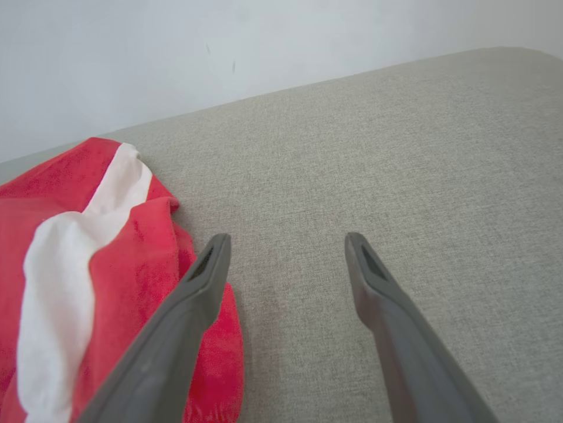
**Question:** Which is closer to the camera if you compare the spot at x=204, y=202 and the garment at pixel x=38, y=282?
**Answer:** garment at pixel x=38, y=282

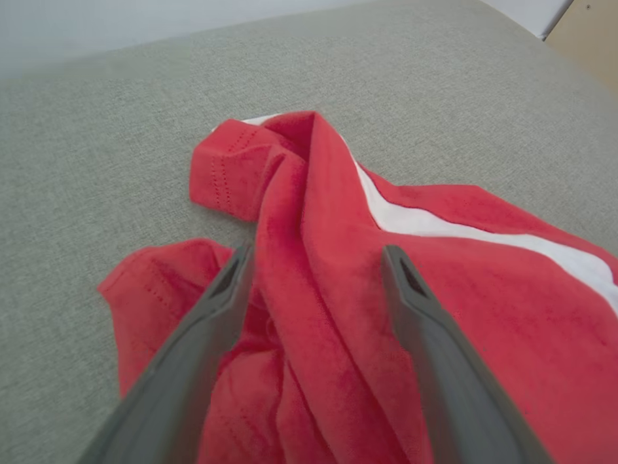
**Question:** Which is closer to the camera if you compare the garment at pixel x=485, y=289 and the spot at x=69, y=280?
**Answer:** garment at pixel x=485, y=289

